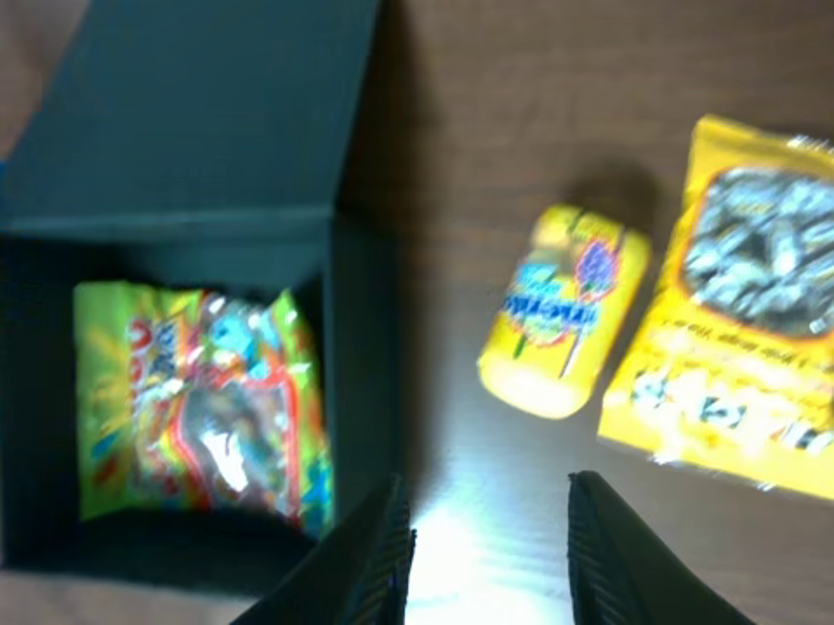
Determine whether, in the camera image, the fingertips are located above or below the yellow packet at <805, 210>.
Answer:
below
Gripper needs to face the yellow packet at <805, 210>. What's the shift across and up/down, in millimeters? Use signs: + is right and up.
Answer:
+146, +7
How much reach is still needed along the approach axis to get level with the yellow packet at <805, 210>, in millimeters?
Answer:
179
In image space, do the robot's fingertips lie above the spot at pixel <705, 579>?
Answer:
yes
